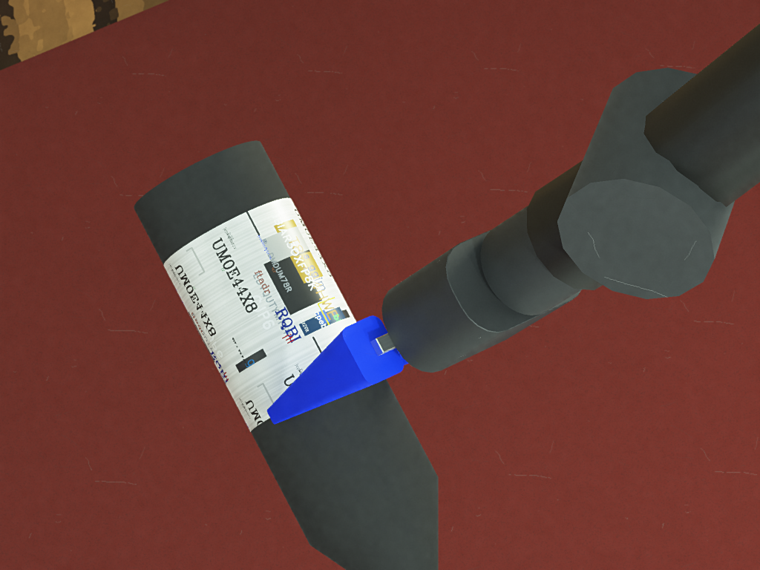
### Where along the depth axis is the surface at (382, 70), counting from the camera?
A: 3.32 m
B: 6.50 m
A

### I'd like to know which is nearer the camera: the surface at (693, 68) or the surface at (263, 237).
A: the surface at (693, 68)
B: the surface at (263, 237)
B

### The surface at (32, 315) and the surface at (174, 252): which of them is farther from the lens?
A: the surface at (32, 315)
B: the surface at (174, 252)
A

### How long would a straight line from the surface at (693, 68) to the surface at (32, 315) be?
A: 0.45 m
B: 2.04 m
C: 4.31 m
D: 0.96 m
D

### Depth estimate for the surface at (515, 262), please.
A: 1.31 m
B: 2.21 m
A

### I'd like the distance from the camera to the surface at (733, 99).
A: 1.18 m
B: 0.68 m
A

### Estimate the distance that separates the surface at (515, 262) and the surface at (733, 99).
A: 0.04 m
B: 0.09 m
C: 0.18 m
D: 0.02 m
C

